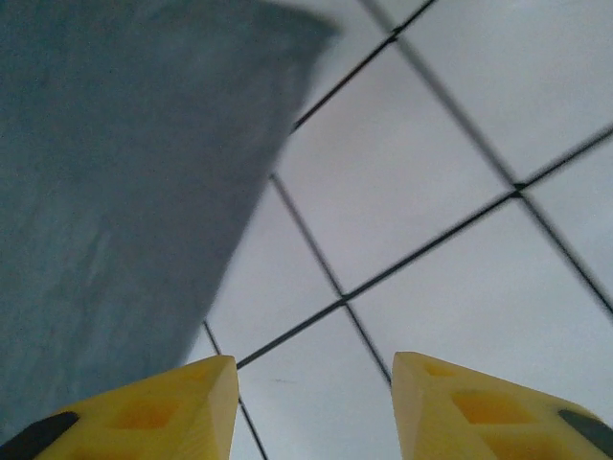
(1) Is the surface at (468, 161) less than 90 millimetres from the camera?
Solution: No
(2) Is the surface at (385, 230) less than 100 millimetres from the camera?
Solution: No
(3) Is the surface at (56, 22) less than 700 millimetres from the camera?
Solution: Yes
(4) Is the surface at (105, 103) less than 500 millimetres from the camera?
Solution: Yes
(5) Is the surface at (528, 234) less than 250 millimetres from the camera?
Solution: Yes
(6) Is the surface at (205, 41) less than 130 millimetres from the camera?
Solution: No
